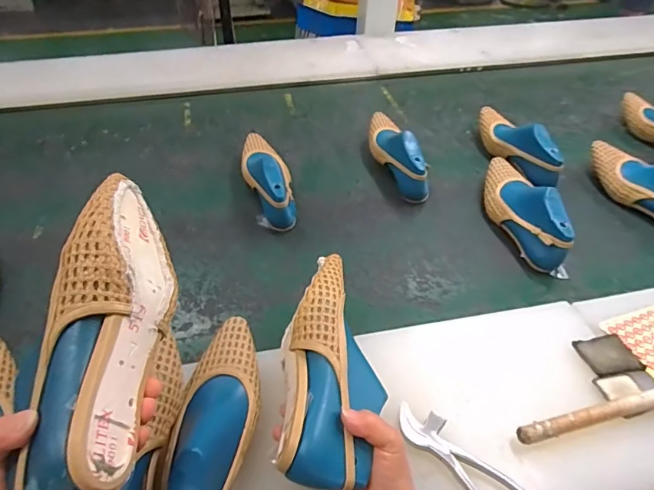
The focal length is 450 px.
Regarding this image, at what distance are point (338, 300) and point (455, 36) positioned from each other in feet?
3.648

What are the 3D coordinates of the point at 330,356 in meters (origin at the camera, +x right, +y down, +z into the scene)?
(0.003, 0.110, 0.436)

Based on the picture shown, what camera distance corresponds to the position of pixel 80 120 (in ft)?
3.431

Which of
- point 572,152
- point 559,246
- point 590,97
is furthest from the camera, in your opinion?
point 590,97

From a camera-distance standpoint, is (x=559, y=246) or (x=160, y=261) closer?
(x=160, y=261)

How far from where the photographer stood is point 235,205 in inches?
32.86

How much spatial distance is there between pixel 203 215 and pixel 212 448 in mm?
519

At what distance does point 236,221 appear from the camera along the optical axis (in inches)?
31.76

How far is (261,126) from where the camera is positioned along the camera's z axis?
1.036 m

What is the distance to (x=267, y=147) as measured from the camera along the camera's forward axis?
2.966 ft

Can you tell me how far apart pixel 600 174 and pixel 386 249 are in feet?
1.548

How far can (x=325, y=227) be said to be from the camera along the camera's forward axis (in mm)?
802

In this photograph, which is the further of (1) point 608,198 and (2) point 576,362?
(1) point 608,198

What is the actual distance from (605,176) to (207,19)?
1.194m

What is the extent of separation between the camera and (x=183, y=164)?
0.945 metres

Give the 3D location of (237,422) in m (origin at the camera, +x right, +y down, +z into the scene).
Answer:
(-0.085, 0.168, 0.418)

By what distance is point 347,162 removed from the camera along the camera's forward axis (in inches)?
37.43

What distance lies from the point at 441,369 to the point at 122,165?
0.756 m

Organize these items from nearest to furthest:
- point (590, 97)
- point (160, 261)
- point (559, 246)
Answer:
1. point (160, 261)
2. point (559, 246)
3. point (590, 97)

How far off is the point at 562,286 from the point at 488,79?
29.17 inches

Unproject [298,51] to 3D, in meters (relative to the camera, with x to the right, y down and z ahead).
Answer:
(-0.083, -0.560, 1.303)

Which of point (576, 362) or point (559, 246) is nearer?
point (576, 362)

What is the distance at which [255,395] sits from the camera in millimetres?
463
